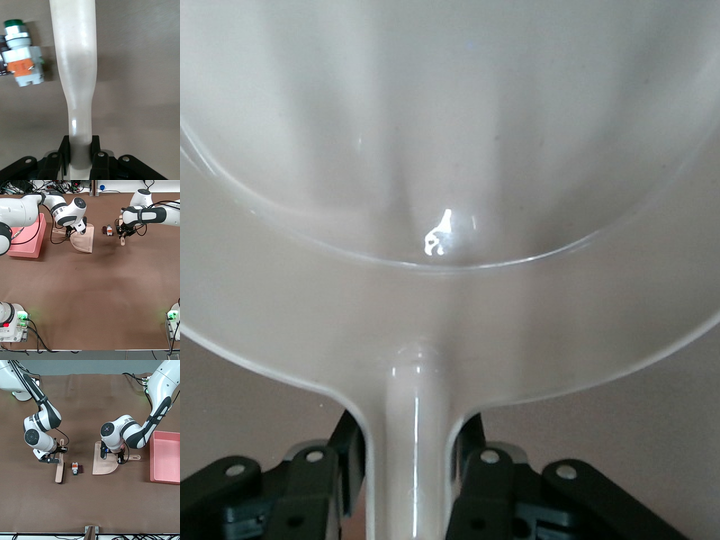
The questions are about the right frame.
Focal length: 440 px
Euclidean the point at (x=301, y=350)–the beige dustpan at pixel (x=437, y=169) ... 8.1cm
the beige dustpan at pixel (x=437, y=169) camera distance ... 16.4cm
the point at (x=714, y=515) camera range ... 25.0cm
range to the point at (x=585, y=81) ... 14.8cm
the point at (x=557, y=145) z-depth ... 15.8cm
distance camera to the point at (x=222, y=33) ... 14.1cm
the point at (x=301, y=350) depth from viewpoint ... 14.1cm
